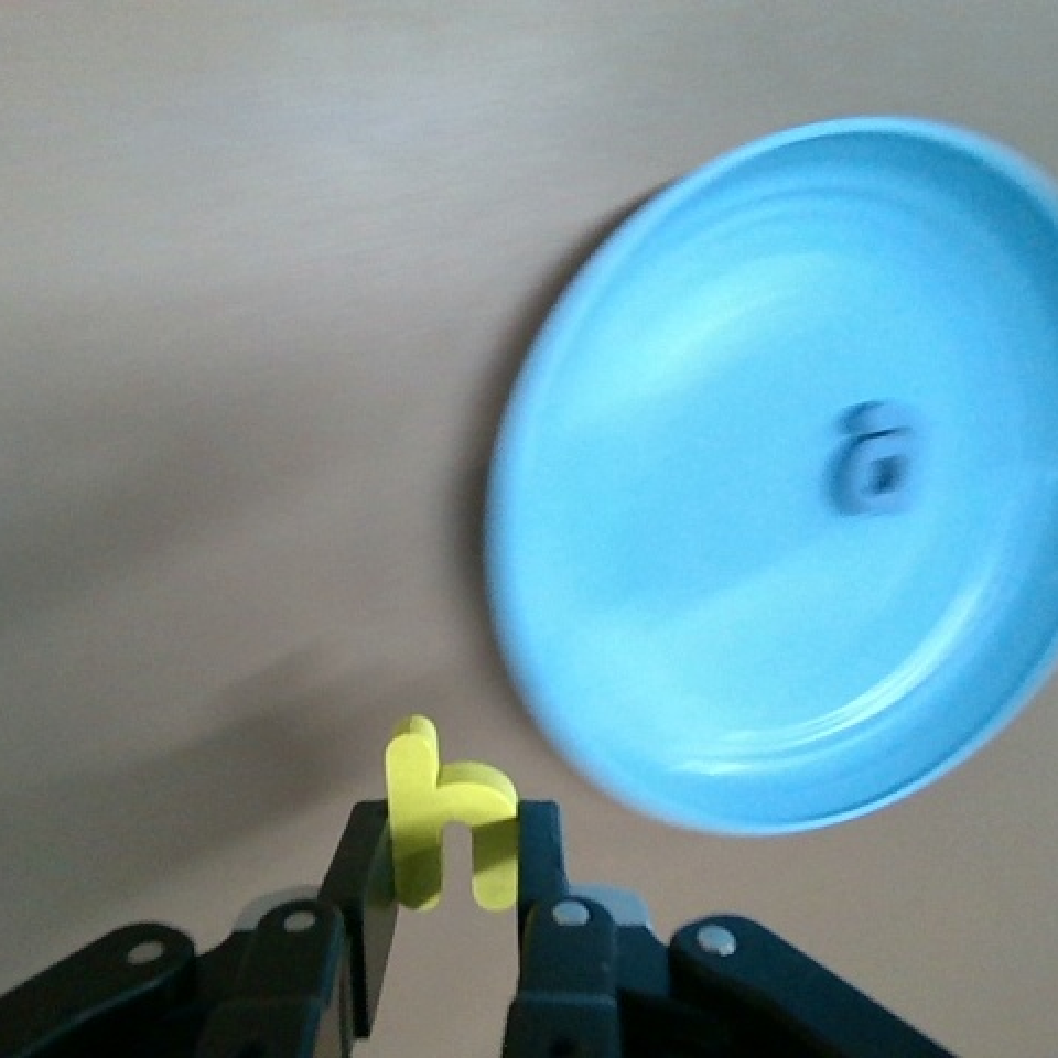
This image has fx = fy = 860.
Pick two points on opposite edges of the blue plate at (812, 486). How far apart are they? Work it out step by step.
Real span ~ 19.5 cm
Edge pixels: (628, 803), (997, 146)
Apparent span = sqrt((997 - 628)**2 + (803 - 146)**2) = 754 px
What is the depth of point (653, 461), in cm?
23.3
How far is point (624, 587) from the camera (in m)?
0.240
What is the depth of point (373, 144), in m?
0.196
